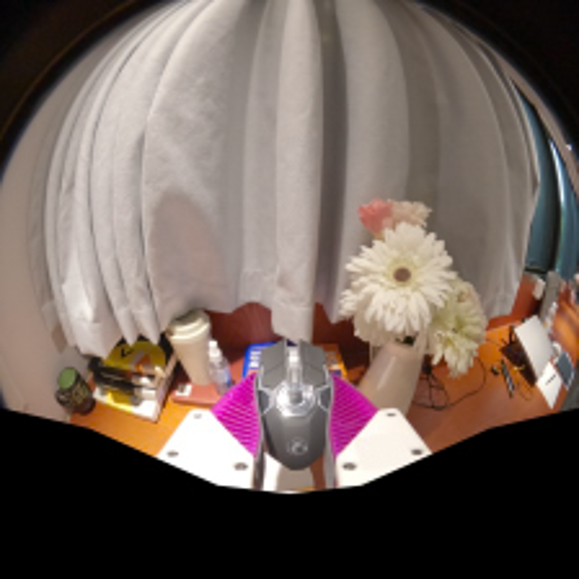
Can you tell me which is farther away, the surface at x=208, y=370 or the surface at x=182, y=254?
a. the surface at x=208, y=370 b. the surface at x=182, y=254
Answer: a. the surface at x=208, y=370
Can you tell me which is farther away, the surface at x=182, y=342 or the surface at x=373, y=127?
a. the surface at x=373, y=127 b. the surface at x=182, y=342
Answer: b. the surface at x=182, y=342
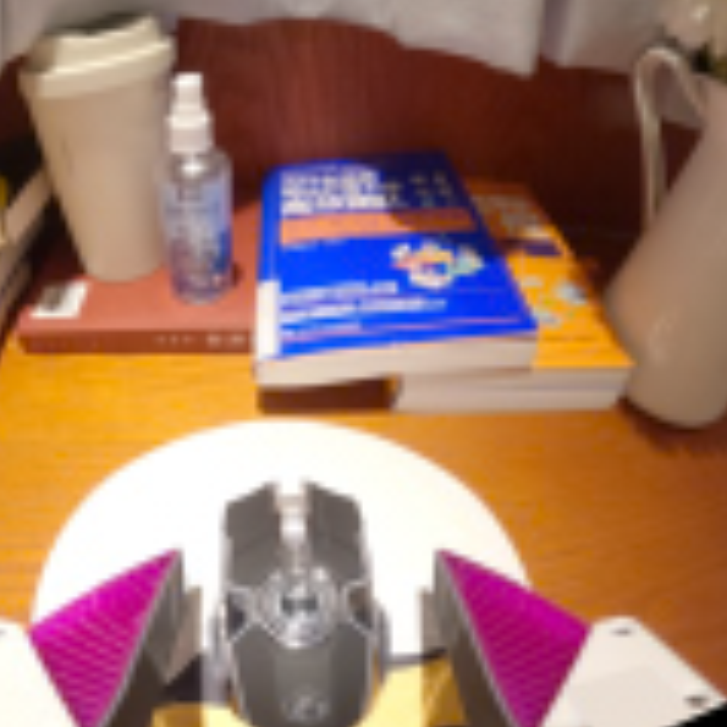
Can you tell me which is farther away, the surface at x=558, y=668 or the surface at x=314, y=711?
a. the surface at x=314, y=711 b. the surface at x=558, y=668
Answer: a. the surface at x=314, y=711
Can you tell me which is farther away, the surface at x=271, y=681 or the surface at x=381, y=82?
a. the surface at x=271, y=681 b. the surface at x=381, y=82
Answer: b. the surface at x=381, y=82
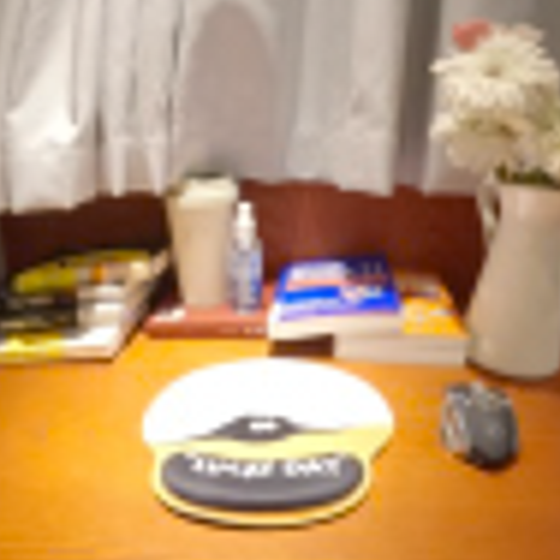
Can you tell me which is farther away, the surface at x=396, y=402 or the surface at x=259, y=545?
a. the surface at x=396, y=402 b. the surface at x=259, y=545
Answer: a. the surface at x=396, y=402
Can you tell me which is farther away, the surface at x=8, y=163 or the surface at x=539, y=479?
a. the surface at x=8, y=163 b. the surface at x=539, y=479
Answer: a. the surface at x=8, y=163
